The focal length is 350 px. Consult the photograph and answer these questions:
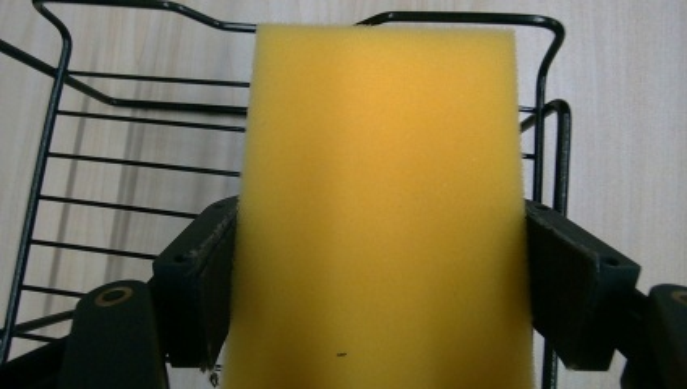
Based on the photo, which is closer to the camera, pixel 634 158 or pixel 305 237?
pixel 305 237

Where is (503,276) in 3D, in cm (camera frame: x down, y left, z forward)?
(1.9, -3.6, 8.0)

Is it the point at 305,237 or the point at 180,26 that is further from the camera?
the point at 180,26

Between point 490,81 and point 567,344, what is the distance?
6.1 cm

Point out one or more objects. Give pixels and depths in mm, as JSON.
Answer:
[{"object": "yellow sponge", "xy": [381, 201], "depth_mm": 80}]

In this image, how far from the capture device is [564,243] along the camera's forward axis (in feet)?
0.24

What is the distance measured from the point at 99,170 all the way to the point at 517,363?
0.19 meters

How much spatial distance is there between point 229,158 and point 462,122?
120 millimetres

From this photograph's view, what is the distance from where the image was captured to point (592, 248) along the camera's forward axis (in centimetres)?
6.8

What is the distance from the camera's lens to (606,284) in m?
0.07

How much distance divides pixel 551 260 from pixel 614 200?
0.360 feet

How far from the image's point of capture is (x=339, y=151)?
3.22 inches

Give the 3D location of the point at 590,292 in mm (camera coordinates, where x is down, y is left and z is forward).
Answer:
(18, -47, 66)

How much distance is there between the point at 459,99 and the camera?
0.276 ft

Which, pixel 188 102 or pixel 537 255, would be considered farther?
pixel 188 102

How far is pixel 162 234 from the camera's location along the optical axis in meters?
0.17

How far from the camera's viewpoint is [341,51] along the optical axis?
84mm

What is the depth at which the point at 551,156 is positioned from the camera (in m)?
0.16
